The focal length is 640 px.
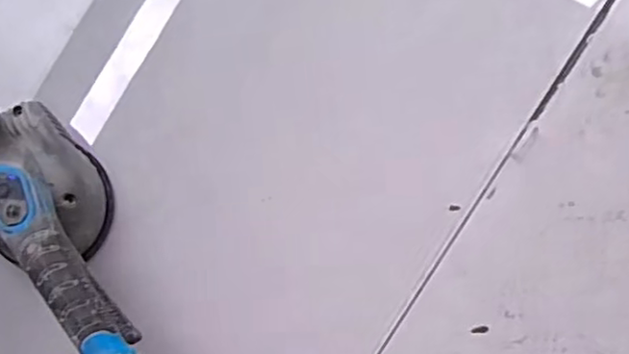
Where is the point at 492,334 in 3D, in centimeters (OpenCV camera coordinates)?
(14.5, 13.3, 54.8)

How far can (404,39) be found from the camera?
0.578m

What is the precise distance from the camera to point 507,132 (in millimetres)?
572

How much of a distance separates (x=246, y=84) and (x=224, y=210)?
114 mm

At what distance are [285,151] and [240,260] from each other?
0.342 ft

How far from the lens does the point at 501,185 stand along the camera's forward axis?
0.567 meters

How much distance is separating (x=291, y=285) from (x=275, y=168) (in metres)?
0.105

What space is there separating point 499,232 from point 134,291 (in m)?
0.313

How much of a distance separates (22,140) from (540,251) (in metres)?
0.429

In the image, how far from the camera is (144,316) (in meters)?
0.527

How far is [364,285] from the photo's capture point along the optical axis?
0.559m

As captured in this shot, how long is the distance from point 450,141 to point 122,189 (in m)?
0.283

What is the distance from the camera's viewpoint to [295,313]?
555mm

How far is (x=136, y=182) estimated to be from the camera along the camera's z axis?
0.547 m

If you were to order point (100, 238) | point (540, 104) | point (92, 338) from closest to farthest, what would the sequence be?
point (92, 338), point (100, 238), point (540, 104)

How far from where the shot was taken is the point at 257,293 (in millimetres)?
557

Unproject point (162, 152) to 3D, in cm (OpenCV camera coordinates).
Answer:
(-13.7, -2.1, 55.9)

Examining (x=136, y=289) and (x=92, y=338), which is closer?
(x=92, y=338)

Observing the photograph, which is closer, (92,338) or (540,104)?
(92,338)

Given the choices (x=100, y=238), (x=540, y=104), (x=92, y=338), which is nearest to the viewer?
(x=92, y=338)

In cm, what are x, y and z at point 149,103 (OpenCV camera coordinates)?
(-14.8, -6.4, 56.2)

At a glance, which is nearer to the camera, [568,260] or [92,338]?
[92,338]

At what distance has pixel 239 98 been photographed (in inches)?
22.83
